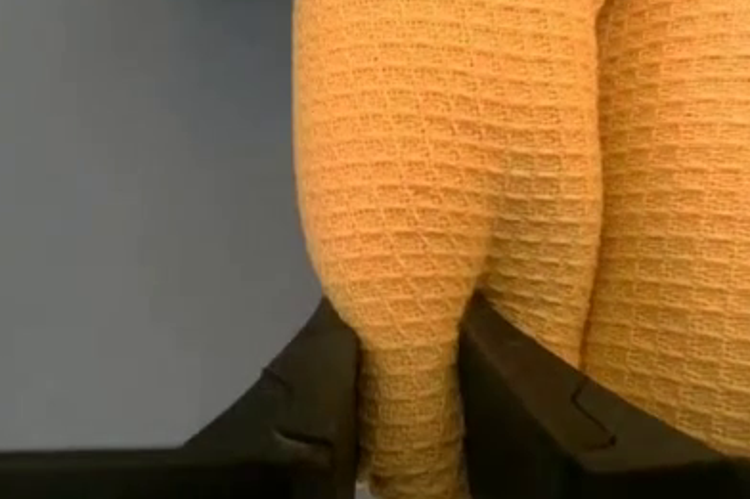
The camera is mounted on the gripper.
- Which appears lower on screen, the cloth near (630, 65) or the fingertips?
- The fingertips are lower in the picture.
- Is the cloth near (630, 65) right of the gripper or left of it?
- Pretty sure it's right.
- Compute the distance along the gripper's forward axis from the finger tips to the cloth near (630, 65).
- I'd say 7mm.
